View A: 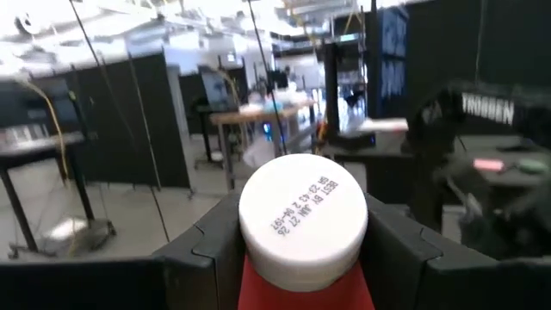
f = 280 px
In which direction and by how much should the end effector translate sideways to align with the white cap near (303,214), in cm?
In the left-right direction, the white cap near (303,214) is displaced from the claw by 0.2 cm left.
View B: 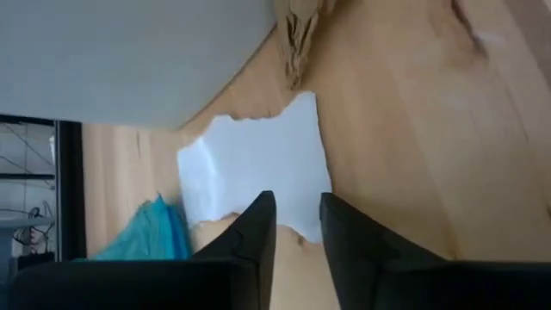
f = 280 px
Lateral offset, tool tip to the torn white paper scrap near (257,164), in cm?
The sideways correction needed to align the end effector with the torn white paper scrap near (257,164) is 2.0 cm left.
